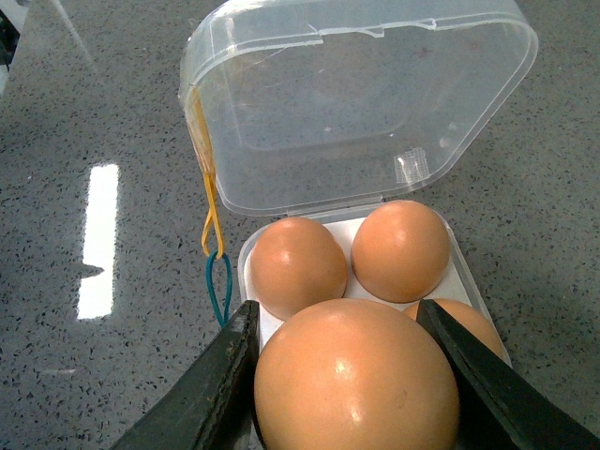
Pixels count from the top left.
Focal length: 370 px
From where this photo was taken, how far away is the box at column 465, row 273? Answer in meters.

It's 0.160m away.

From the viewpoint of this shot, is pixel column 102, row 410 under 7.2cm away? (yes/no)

no

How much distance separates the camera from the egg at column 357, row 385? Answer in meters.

It's roughly 0.064m from the lens.

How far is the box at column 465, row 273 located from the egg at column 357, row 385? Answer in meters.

Looks like 0.114m.

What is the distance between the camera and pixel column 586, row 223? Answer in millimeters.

216mm.

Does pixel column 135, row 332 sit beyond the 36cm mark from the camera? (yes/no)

no

